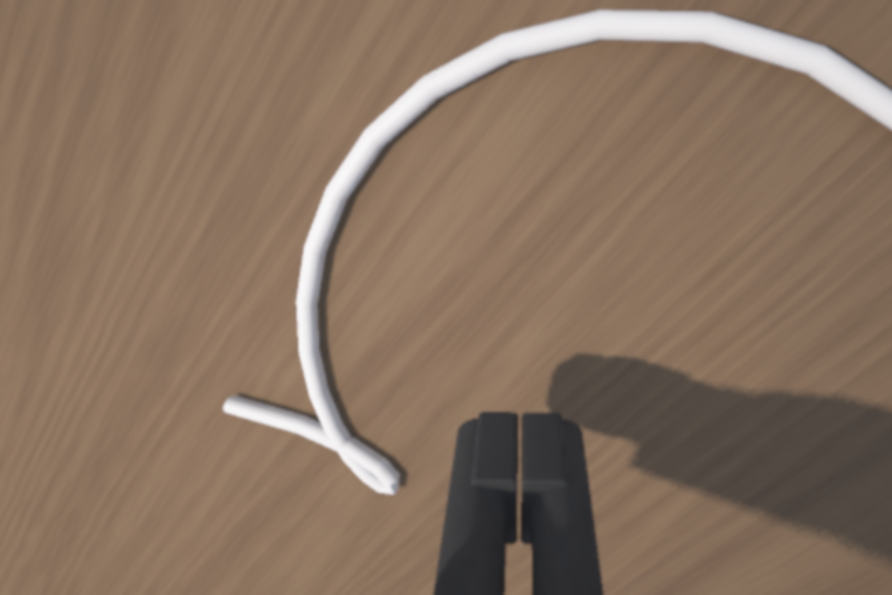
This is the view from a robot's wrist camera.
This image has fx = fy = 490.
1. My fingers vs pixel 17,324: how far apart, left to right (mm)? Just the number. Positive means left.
+187
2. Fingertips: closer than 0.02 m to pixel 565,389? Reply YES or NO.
NO
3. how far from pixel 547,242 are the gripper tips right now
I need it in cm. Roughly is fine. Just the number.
6
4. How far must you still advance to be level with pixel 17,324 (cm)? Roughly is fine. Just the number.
6
